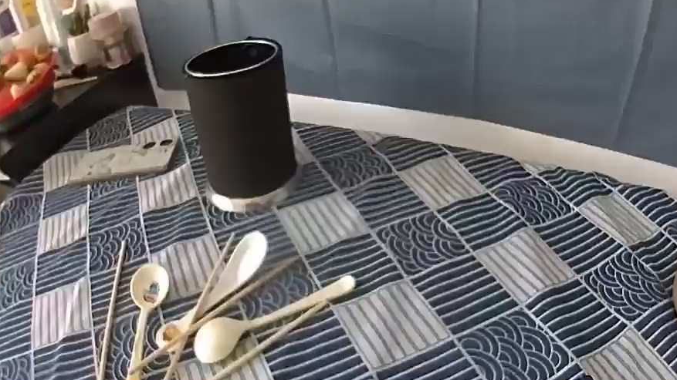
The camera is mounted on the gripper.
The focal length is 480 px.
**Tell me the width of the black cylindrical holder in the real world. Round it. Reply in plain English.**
The physical width of the black cylindrical holder comes out to 4 inches.

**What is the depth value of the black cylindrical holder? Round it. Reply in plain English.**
Along the camera's viewing axis, the black cylindrical holder is 16 inches out.

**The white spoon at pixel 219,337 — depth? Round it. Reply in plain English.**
The white spoon at pixel 219,337 has a depth from the camera of 15 inches.

